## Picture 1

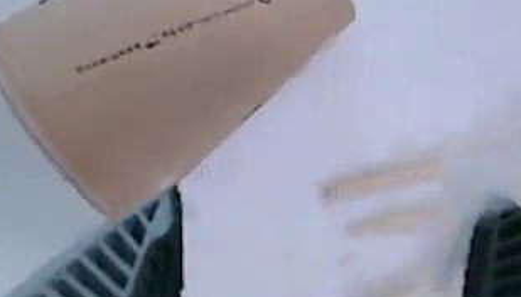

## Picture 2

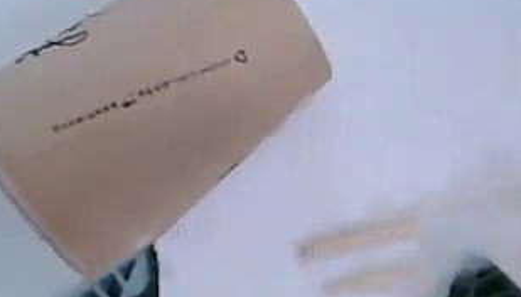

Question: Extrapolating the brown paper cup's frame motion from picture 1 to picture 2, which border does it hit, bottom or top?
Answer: bottom

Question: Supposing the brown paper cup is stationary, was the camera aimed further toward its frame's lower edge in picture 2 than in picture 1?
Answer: no

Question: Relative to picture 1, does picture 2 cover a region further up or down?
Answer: up

